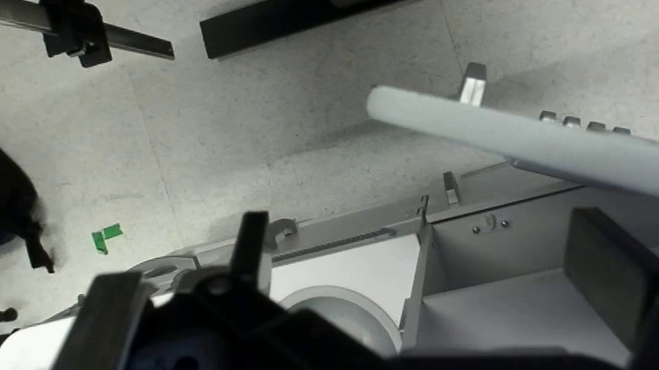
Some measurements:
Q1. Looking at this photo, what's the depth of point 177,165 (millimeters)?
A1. 1103 mm.

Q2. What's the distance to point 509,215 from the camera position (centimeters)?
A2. 51.2 cm.

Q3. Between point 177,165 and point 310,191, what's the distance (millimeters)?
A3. 278 mm.

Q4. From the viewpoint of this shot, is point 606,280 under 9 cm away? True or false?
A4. False.

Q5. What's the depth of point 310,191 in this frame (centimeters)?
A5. 105.5 cm.

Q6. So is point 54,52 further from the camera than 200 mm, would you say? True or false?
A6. True.

